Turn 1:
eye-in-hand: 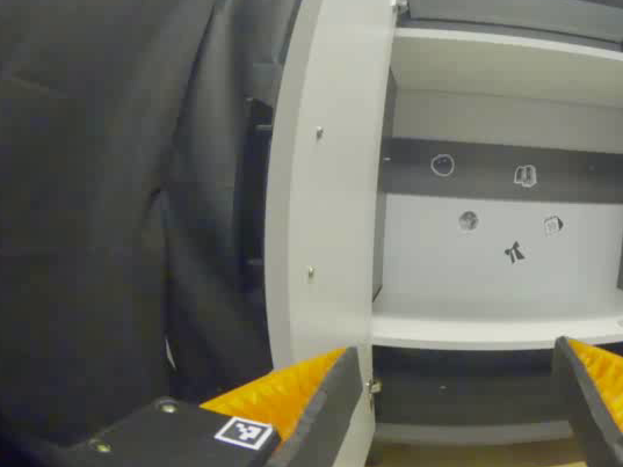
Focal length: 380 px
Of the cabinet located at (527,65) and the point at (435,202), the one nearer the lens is the cabinet located at (527,65).
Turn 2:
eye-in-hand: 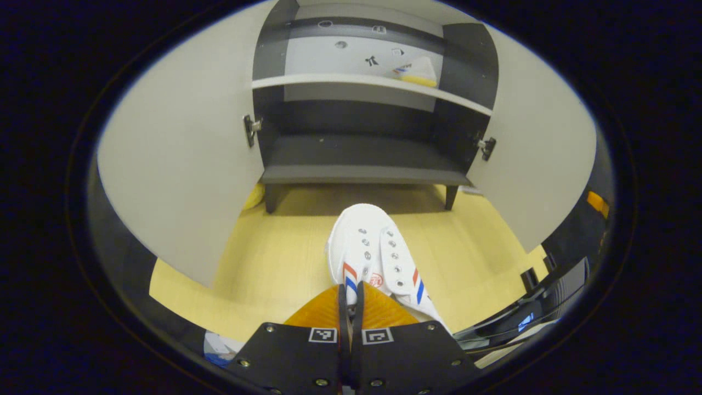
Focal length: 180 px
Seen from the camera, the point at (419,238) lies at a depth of 34 centimeters.
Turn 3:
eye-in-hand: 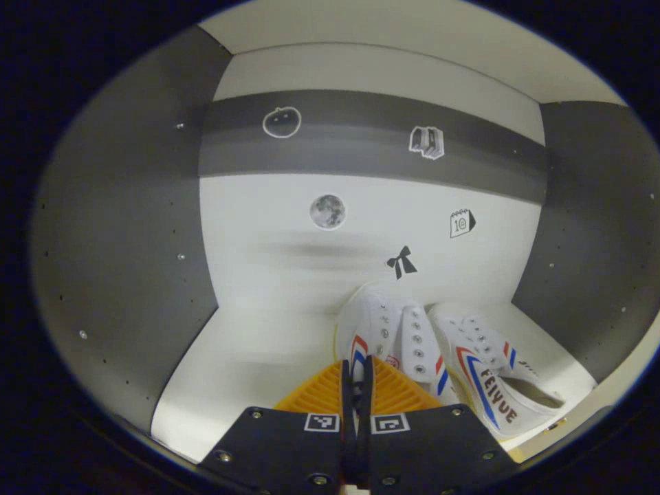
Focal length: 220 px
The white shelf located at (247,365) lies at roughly 21 centimeters from the camera.
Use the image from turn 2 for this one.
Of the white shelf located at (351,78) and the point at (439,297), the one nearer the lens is the white shelf located at (351,78).
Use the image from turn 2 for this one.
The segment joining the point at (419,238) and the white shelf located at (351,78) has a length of 35 centimeters.
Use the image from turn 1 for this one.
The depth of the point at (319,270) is 28 centimeters.
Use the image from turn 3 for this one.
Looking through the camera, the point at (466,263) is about 27 centimeters away.
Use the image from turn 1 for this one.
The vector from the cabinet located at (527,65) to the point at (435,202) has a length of 37 centimeters.
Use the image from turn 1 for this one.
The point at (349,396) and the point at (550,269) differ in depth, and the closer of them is the point at (349,396).
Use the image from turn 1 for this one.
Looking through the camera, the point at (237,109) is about 100 centimeters away.
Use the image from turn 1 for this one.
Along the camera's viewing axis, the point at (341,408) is 13 centimeters out.
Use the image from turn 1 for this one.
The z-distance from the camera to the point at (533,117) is 63 centimeters.
